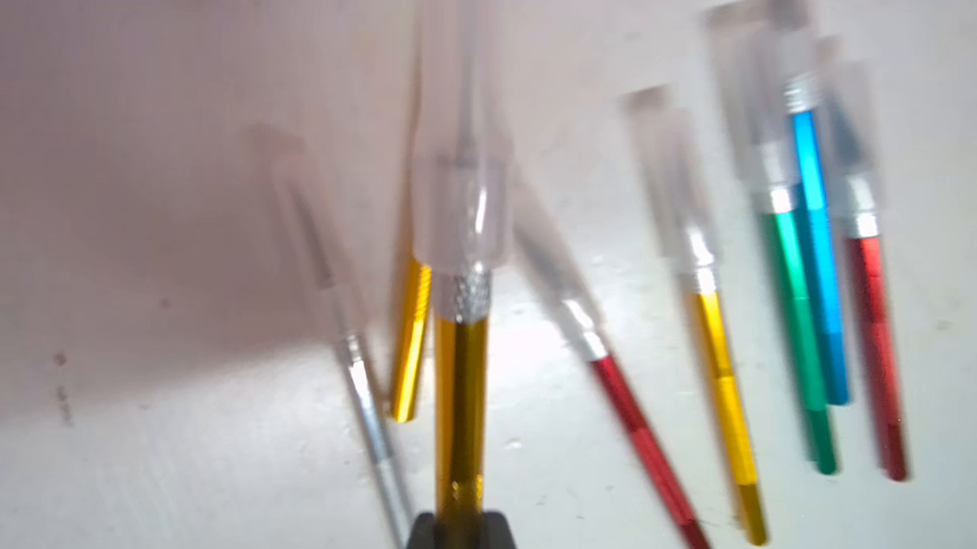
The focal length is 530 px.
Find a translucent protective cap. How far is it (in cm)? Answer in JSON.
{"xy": [659, 122], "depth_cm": 13.8}
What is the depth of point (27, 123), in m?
0.11
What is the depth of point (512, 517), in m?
0.16
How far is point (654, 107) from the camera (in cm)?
13.7
